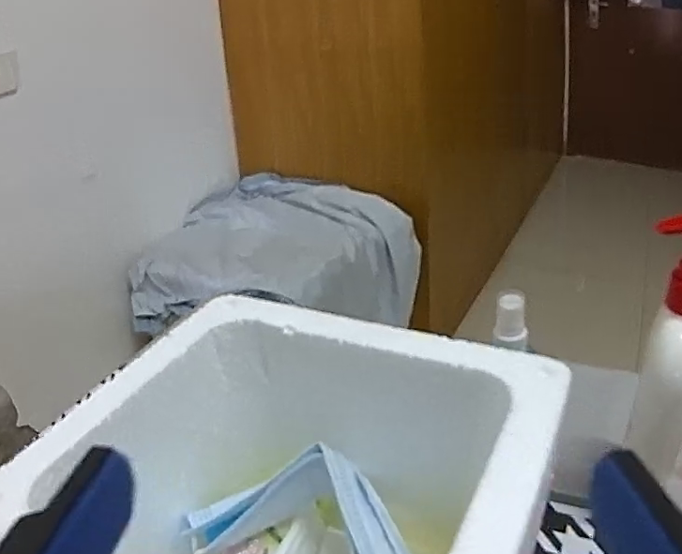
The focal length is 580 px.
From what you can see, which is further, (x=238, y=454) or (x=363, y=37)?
(x=363, y=37)

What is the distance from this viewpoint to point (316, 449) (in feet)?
0.830

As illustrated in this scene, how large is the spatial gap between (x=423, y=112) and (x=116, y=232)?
0.782 metres

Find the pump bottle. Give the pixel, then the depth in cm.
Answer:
(674, 360), 25.9 cm

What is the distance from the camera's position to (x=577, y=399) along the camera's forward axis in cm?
42.3

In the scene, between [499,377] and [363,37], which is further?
[363,37]

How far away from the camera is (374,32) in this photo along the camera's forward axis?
4.201ft

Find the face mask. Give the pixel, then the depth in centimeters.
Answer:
(349,512), 24.8 centimeters

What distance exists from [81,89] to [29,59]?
0.154 metres

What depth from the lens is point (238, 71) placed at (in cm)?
151.4

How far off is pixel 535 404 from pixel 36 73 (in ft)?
3.847

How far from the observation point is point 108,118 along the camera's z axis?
1211 mm

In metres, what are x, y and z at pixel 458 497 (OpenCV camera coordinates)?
(0.054, 0.103, 0.251)

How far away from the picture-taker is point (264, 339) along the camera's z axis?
273mm

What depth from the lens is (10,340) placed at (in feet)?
3.516

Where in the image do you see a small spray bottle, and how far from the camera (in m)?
(511,319), 0.332 m

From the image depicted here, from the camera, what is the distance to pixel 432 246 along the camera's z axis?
59.77 inches

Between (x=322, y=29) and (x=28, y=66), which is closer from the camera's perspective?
(x=28, y=66)

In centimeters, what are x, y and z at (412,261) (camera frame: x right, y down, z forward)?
(17.7, -4.0, 142.7)

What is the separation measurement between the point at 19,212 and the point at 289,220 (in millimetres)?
650
